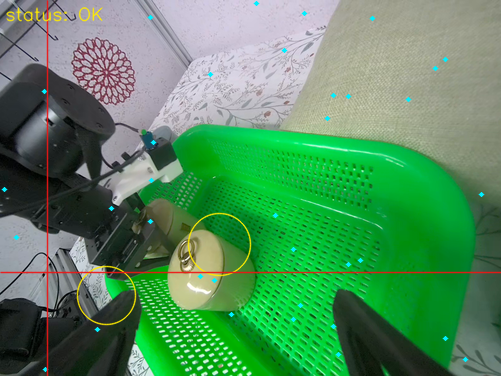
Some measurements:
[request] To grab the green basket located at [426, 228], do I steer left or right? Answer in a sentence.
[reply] With the gripper as reference, the green basket located at [426, 228] sits to the right.
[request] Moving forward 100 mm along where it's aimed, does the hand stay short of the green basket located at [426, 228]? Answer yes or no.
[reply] no
